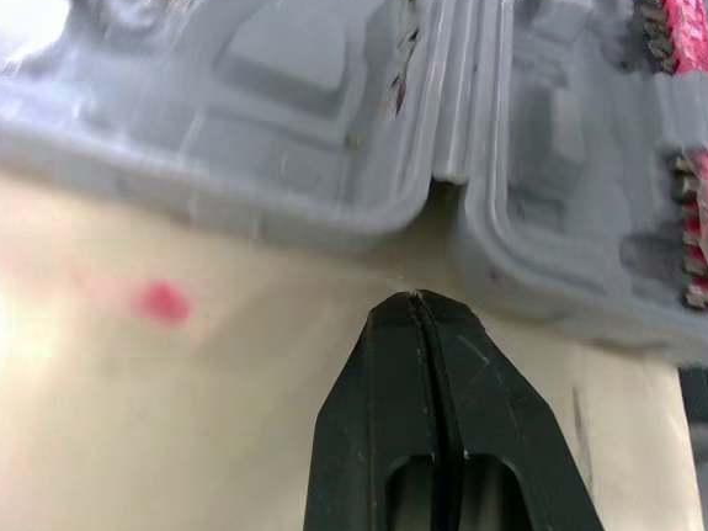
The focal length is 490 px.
The point at (271, 131) — depth, in centimeters? Answer: 10.3 cm
is the camera less than 4 cm away from the point at (434, 344)
Return a boolean. Answer: false
The point at (30, 399) is how far from the camera, in centimeters? Answer: 8.2 cm
Give me the depth of the point at (105, 67). Report lengths in centimeters. Answer: 9.6 cm
I'd like to know how much farther the point at (623, 176) is than the point at (250, 319) from where the camera is. Report lengths in centimeters. Answer: 2.5 cm
Compute the depth of the point at (477, 21) in camera coordinates. Report lengths in centimeters. Answer: 10.7 cm
